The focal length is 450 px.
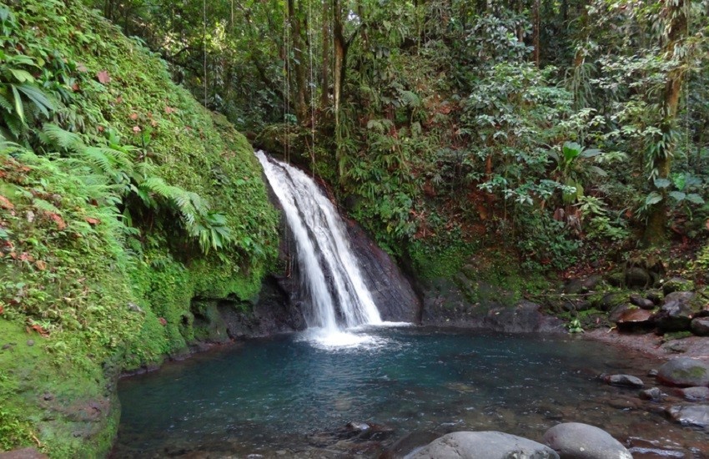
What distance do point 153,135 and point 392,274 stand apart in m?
6.69

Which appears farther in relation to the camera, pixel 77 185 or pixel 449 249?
pixel 449 249

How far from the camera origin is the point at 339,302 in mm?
10453

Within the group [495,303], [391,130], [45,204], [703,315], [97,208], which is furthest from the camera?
[391,130]

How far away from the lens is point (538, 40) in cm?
1534

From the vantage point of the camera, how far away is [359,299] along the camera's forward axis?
10844mm

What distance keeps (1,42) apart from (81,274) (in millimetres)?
3439

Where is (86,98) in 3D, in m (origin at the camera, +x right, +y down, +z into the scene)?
(-4.14, -2.01, 6.93)

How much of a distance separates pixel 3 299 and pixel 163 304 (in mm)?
3742

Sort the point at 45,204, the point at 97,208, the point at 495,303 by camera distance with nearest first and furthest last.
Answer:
the point at 45,204, the point at 97,208, the point at 495,303

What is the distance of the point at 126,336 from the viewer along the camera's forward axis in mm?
4734

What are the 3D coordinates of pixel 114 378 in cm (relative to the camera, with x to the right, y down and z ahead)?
(-243, 151, 455)

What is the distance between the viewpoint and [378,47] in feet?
41.5

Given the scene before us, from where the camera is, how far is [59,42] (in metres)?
6.81

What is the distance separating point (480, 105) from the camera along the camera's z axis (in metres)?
11.7

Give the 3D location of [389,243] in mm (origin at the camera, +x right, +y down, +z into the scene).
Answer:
(945, 376, 12266)

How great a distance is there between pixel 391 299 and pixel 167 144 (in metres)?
6.36

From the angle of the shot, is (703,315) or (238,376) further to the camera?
(703,315)

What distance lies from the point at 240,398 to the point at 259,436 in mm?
1183

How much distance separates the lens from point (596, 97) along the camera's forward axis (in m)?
14.2

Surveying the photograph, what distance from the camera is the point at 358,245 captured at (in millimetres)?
11930

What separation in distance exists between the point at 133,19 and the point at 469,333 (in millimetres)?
13982

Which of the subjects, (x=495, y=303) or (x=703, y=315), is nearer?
(x=703, y=315)
